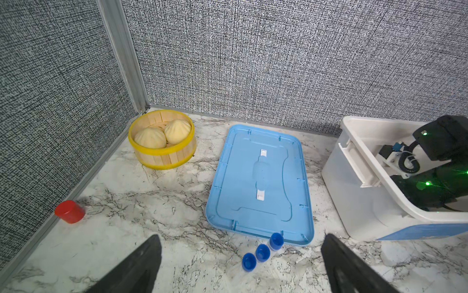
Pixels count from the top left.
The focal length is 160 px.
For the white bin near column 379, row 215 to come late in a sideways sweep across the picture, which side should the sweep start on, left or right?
left
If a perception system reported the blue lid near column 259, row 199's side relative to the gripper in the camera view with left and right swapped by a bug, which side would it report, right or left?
left
